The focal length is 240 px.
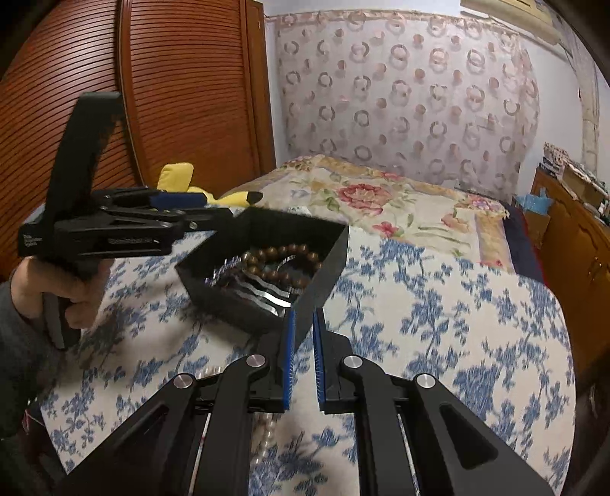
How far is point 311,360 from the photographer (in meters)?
0.181

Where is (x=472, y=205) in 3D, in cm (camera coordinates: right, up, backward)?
(85.5, 26.5, -94.9)

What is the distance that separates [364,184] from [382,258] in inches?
38.99

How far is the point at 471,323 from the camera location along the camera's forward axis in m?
0.186

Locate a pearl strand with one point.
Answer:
(267, 432)

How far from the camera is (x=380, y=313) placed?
0.214 metres

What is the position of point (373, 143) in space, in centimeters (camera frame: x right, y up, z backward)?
(59.3, 97.6, -178.5)

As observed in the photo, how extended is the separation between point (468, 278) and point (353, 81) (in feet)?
6.451

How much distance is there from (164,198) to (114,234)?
0.104 meters

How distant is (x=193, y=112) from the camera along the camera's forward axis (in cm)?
80.1

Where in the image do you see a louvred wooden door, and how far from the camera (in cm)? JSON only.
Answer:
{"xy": [170, 95], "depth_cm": 66.6}

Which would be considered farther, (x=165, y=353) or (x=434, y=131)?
(x=434, y=131)

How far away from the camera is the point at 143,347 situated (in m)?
0.189

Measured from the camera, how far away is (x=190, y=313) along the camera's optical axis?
0.745 feet

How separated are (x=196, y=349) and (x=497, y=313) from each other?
12.40 inches

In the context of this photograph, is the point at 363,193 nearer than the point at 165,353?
No

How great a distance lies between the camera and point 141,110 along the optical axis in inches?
22.92

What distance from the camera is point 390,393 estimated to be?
5.9cm

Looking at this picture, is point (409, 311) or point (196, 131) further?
point (196, 131)
